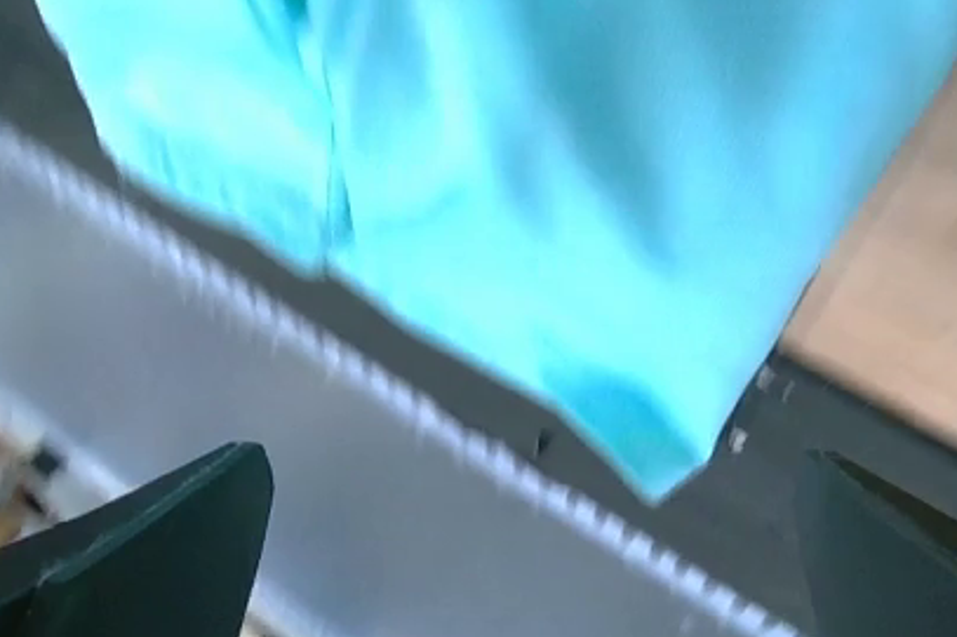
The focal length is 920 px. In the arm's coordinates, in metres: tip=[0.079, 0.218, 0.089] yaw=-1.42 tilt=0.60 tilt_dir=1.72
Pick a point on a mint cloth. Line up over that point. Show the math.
Mint cloth: at (556, 69)
Where the gripper would land: (698, 253)
Offset right in the image ≈ -0.032 m
Offset up in the image ≈ 0.032 m
Image right, in the arm's axes = (cos(yaw), sin(yaw)) = (cos(-1.42), sin(-1.42)) = (0.150, -0.989)
Image up, in the arm's axes = (-sin(yaw), cos(yaw)) = (0.989, 0.150)
Move = offset right · image right + offset up · image up = -0.032 · (0.150, -0.989) + 0.032 · (0.989, 0.150) = (0.027, 0.036) m
New position = tip + move = (0.079, 0.218) + (0.027, 0.036) = (0.106, 0.254) m
Length of the move = √(0.027² + 0.036²) = 0.045 m
Lined up to begin with (within 0.02 m)? 0.045 ≥ 0.02, so no
